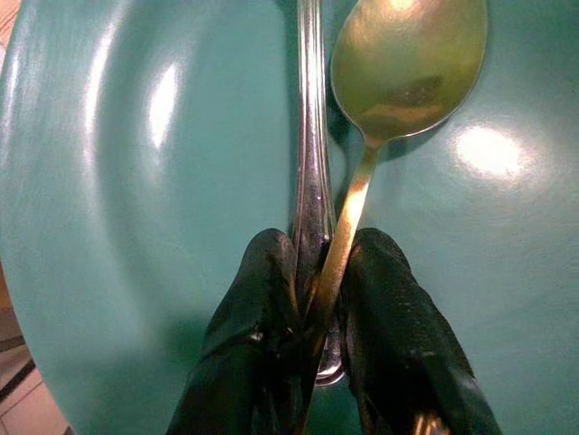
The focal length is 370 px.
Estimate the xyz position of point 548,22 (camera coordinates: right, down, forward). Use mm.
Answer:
(62, -46, 88)

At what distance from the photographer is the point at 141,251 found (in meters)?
0.109

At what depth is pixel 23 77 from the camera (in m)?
0.105

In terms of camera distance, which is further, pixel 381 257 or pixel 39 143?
pixel 39 143

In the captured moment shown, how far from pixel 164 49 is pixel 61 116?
36 millimetres

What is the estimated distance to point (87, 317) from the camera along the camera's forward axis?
0.103 meters

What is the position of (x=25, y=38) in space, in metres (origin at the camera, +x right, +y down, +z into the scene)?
(-0.074, -0.049, 0.104)

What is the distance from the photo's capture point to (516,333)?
9.1 cm

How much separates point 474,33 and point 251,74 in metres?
0.061

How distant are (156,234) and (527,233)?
101mm

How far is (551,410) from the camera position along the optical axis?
0.086 metres

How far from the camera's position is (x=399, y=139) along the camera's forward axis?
0.328 ft

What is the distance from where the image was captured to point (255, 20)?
0.109 metres

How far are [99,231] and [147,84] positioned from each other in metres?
0.046

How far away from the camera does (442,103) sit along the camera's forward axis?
0.318 feet

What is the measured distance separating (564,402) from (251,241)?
8.1cm

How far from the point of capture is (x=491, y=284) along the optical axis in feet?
0.306

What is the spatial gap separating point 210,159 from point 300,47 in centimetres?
4.1

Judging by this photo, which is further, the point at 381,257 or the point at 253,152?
the point at 253,152

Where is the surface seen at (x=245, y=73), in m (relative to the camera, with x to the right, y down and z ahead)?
(-0.013, -0.042, 0.111)
